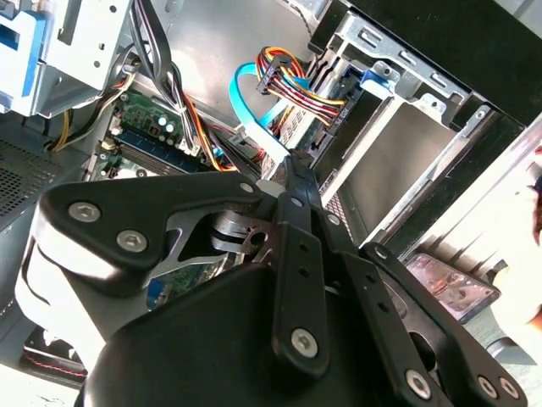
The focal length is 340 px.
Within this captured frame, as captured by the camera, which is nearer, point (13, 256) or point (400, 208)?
point (400, 208)

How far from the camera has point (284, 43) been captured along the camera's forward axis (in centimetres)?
32.6

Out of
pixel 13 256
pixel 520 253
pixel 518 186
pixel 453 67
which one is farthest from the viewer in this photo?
pixel 520 253

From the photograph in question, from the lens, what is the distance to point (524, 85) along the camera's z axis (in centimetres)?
17.4

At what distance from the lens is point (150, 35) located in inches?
8.24

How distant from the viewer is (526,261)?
431mm

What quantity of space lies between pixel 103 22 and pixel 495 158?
229mm

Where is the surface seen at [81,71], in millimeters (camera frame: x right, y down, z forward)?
(-103, -71, 182)

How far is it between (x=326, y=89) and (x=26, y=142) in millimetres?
317

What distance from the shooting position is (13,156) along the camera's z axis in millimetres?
316

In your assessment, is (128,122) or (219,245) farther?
(128,122)

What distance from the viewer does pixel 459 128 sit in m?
0.19

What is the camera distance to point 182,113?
0.28 metres

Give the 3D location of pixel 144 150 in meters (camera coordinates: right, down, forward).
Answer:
(-0.123, -0.050, 0.327)

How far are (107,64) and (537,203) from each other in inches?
17.76

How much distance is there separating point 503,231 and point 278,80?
1.288ft

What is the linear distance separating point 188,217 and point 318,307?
0.04m

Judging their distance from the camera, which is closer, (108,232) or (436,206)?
(108,232)

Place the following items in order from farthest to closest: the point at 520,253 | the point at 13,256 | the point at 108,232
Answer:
the point at 520,253, the point at 13,256, the point at 108,232

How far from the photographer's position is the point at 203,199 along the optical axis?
0.323ft

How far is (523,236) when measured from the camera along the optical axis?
41.0 centimetres

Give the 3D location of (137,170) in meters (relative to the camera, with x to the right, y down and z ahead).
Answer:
(-0.147, -0.034, 0.372)

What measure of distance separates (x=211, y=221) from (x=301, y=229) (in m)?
0.03
